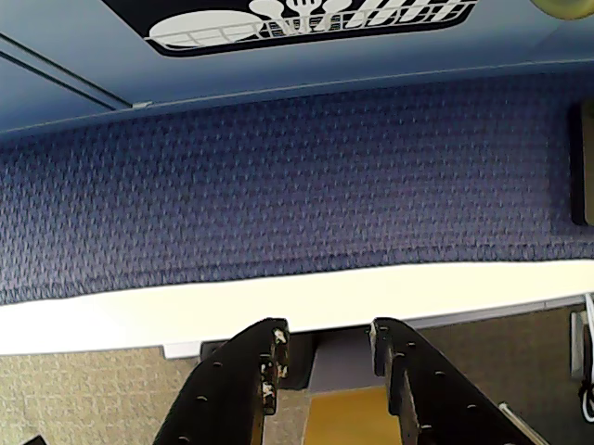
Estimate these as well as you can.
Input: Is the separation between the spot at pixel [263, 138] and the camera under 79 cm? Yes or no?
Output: yes
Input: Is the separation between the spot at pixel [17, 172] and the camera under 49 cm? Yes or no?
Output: yes
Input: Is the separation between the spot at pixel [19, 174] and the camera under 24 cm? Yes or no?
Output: no
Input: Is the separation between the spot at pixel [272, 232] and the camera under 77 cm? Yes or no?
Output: yes
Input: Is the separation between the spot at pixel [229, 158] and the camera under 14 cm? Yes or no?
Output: no
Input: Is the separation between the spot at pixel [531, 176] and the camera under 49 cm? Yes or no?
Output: yes
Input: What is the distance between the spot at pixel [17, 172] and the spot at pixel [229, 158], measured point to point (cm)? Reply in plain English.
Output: Around 12.8 cm, point to point.
